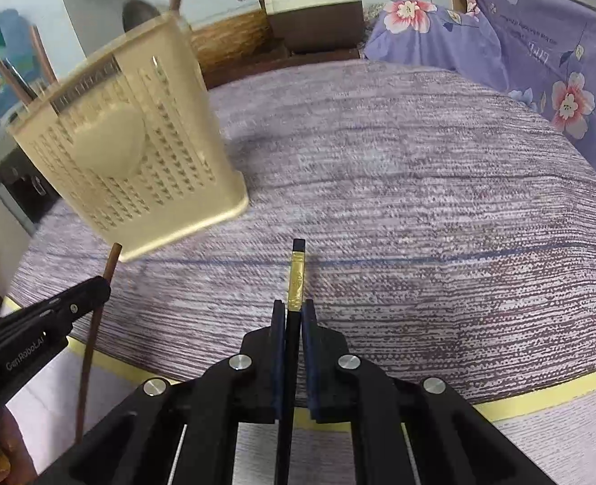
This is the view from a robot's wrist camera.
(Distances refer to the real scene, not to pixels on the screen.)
Next, the distance between the spot at (316, 429) and the spot at (167, 103).

about 7.5 in

Quick sanity check: the spot at (231, 160) more than 16 in out from the camera?

no

Estimate the distance that separates the spot at (231, 160) and the spot at (171, 422).

about 10.0 in

